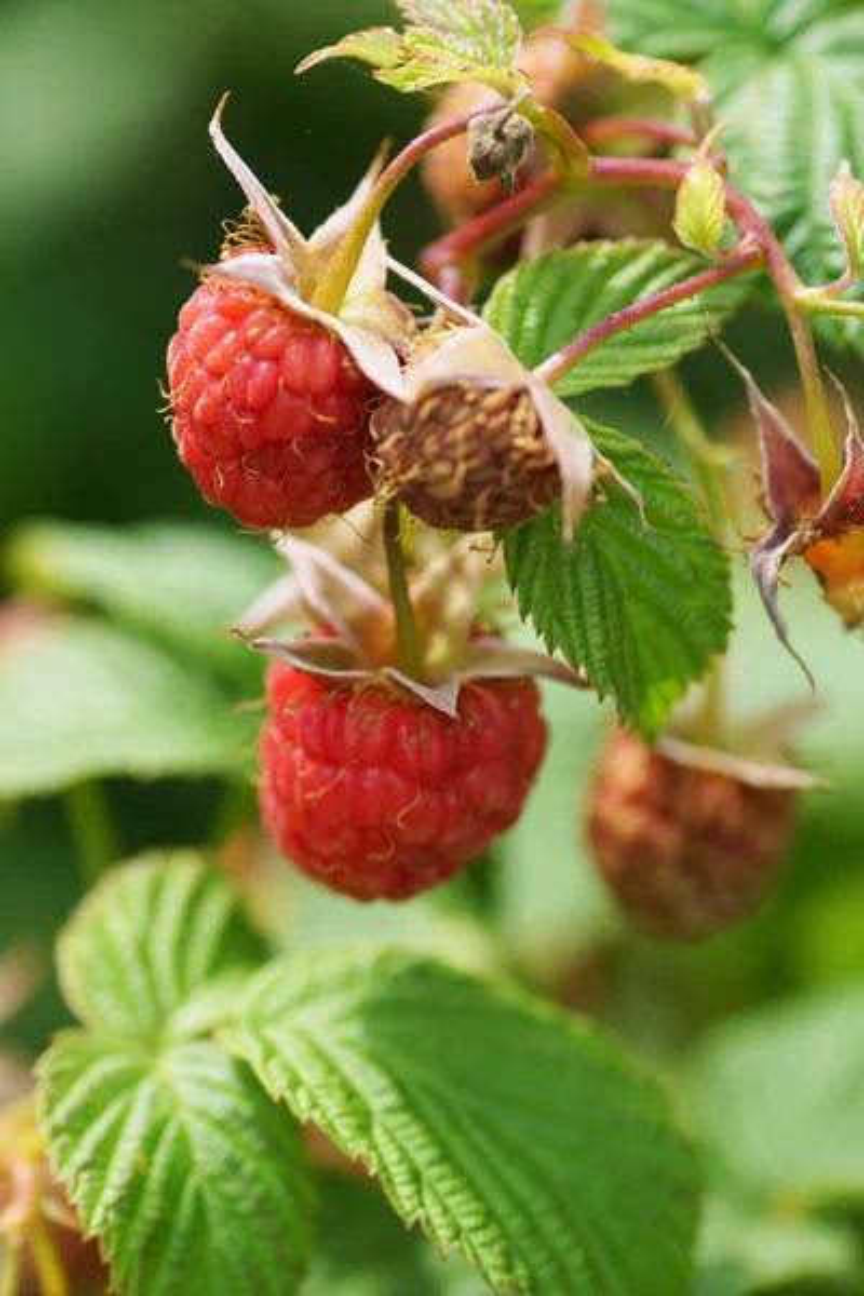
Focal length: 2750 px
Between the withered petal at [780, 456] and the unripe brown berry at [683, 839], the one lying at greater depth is the unripe brown berry.
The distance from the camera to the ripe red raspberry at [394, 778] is 19cm.
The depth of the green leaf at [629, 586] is 18cm.
